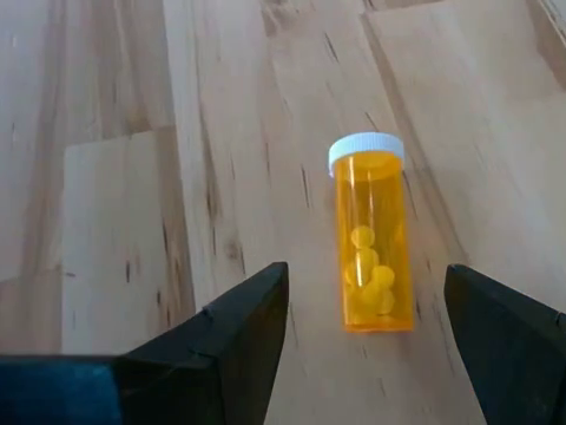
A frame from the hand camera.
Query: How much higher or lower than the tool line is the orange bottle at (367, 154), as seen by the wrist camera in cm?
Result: 3.1 centimeters up
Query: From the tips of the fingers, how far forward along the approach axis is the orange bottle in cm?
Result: approx. 3.1 centimeters
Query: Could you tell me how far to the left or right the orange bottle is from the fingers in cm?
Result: 0.1 centimeters to the left
